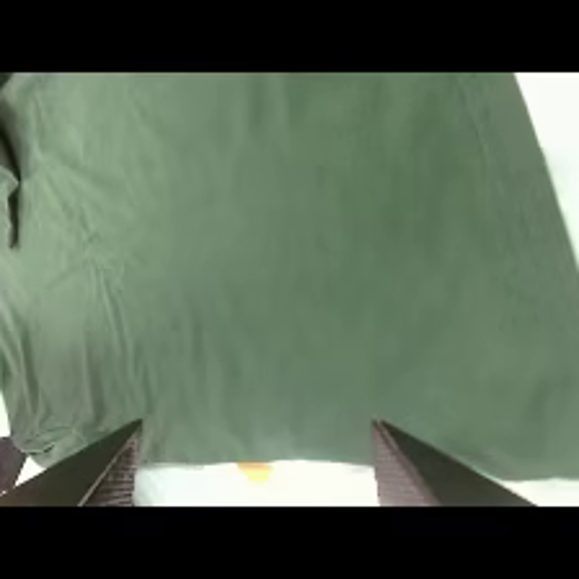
Input: what is distance of the point at (50, 246) to the camera
Answer in millimeters.
Output: 516 mm
Input: what is distance of the point at (262, 347) to the camera
Answer in millimeters.
Output: 346 mm
Input: what is distance of the point at (166, 288) to the camera
Answer in millimeters.
Output: 403 mm
Input: what is distance of the point at (96, 283) to the camera
Answer in millimeters.
Output: 473 mm
